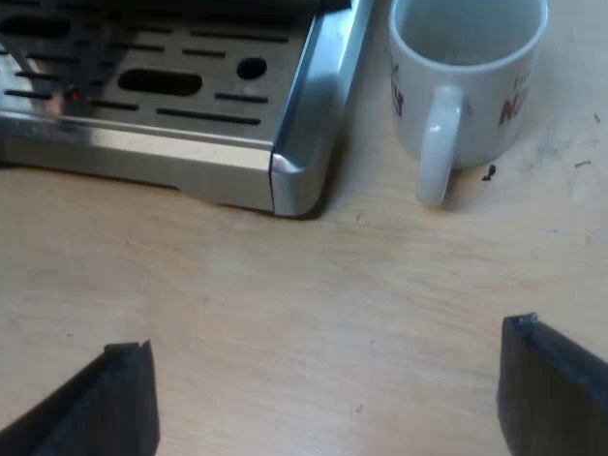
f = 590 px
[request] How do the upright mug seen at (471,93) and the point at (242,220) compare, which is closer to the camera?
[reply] The upright mug seen at (471,93)
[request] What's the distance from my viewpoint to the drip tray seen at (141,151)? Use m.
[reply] ~0.361 m
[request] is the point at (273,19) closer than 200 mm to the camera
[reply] Nope
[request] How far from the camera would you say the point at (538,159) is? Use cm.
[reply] ~37.8 cm
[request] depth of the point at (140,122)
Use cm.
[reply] ~36.5 cm
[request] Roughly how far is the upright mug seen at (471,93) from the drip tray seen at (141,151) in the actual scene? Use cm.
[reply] ~19.3 cm
